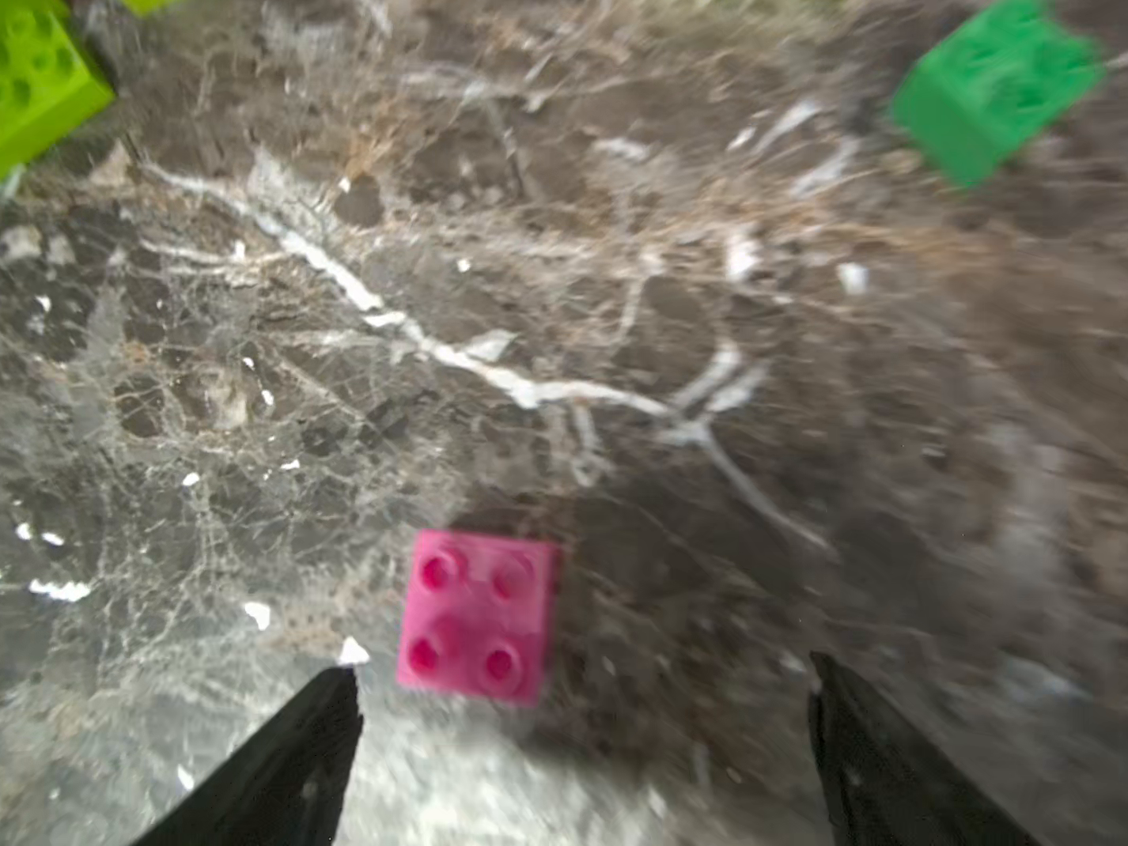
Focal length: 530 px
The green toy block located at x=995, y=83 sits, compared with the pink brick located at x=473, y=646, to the right in the photo.
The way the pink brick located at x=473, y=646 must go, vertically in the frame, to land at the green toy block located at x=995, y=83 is up.
